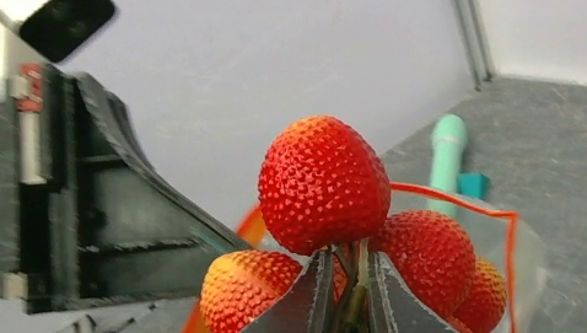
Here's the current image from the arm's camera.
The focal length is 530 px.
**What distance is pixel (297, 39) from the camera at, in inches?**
30.0 in

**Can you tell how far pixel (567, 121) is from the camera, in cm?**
64.1 cm

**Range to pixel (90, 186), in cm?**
23.7 cm

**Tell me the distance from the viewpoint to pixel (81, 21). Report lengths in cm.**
26.5 cm

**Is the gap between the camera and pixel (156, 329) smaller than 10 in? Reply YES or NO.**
NO

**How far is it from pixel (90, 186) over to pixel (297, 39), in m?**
0.564 m

